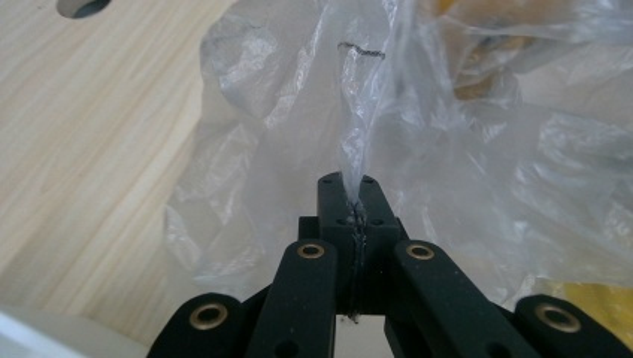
1. For this photo, is the spot at 378,200 or the spot at 318,273 closer to the camera?
That would be the spot at 318,273.
2. Please report the distance between the lens and the spot at 21,328. (Unit: millimetres)
104 millimeters or so.
3. Let me know the depth of the spot at 163,42. (Unit: millimetres)
Approximately 259 millimeters.
4. What's the range from the camera to the spot at 118,124? (Unit: millimetres)
That's 228 millimeters.
5. How far is the spot at 144,121 from me, looking through this camera? (Unit: millimetres)
The camera is 228 millimeters from the spot at 144,121.
